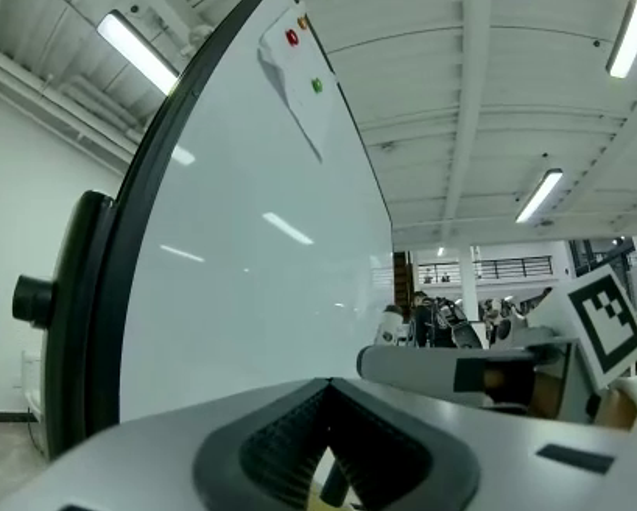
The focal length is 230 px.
- Checking: how far is the surface at (425, 376) from my camera right now? Measure in centimetres. A rough figure will do.
- 12 centimeters
- Taking the surface at (475, 373) as the closer one, how much farther is the surface at (496, 144)? Measure in centimetres. A rough figure will do.
- 170 centimeters
- How far does the camera sit from the surface at (125, 396)? Measure in centimetres. A rough figure will do.
- 10 centimeters
